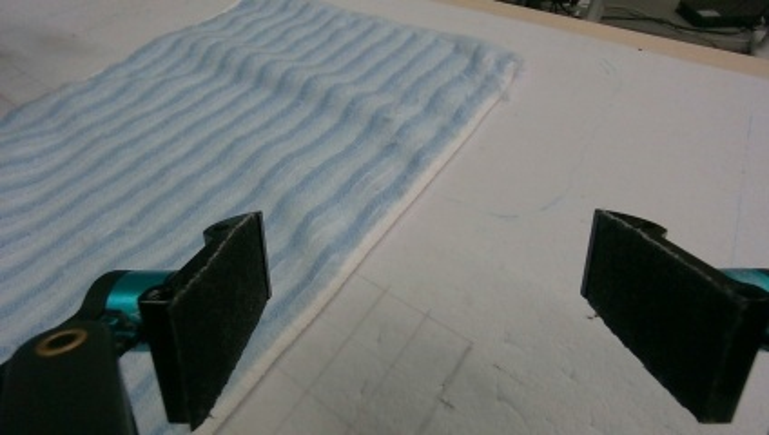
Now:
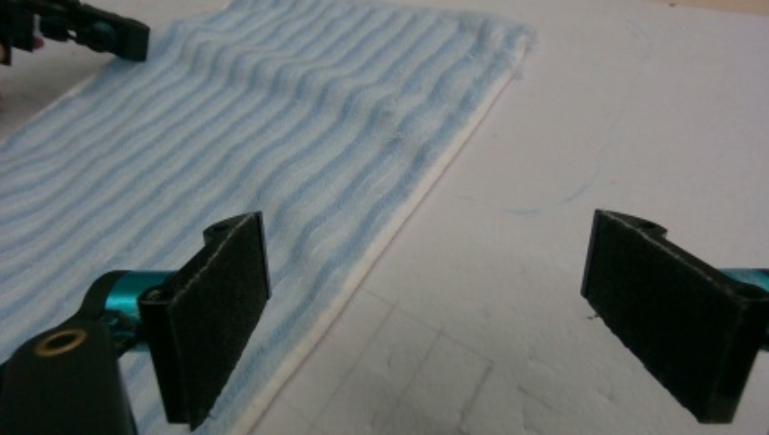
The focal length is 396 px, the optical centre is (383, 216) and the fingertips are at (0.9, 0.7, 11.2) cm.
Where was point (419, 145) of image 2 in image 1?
[415, 151]
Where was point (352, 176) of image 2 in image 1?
[352, 172]
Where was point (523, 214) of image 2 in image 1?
[504, 218]
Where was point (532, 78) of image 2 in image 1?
[517, 101]
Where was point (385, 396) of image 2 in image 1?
[374, 367]
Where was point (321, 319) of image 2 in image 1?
[319, 298]
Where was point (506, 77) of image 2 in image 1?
[495, 97]
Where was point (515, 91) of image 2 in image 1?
[502, 111]
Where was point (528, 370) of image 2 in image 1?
[503, 351]
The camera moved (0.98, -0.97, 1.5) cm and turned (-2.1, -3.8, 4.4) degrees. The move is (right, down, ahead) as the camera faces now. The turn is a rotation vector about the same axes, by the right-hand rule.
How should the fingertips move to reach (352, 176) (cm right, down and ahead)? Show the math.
In image 1: (352, 172)
Lens distortion: small
Corrected for the turn = (352, 172) rotated by (2.1, 3.8, -4.4) degrees = (374, 159)
Disparity in x = 374 - 352 = 22 px
Pixels from centre = 374 - 383 = -9 px
Depth = (focal length * move right - pixels from centre * move ahead) / disparity = (396 * 0.98 - (-9) * 1.5) / 22 = (388.08 - (-13.5)) / 22 = 401.58 / 22 = 18.3 cm
Right of the camera = (x - centre x) * depth / focal length = (352 - 383) * 18.3 / 396 = -1.4 cm
Down from the camera = (y - centre y) * depth / focal length = (176 - 216) * 18.3 / 396 = -1.8 cm
Offset = (right, down, depth) - fingertips = (-1.4, -1.8, 18.3) - (0.9, 0.7, 11.2) = (-2.3, -2.5, 7.1) cm
Between the fingers? no
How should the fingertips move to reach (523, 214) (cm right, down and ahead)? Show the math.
In image 1: (504, 218)
Lens distortion: small
Corrected for the turn = (504, 218) rotated by (2.1, 3.8, -4.4) degrees = (533, 193)
Disparity in y = 193 - 214 = -21 px
Pixels from centre = 193 - 216 = -23 px
Depth = (focal length * move down - pixels from centre * move ahead) / disparity = (396 * (-0.97) - (-23) * 1.5) / (-21) = (-384.12 - (-34.5)) / (-21) = -349.62 / (-21) = 16.6 cm
Right of the camera = (x - centre x) * depth / focal length = (523 - 383) * 16.6 / 396 = 5.9 cm
Down from the camera = (y - centre y) * depth / focal length = (214 - 216) * 16.6 / 396 = -0.1 cm
Offset = (right, down, depth) - fingertips = (5.9, -0.1, 16.6) - (0.9, 0.7, 11.2) = (5.0, -0.8, 5.4) cm
Between the fingers? no
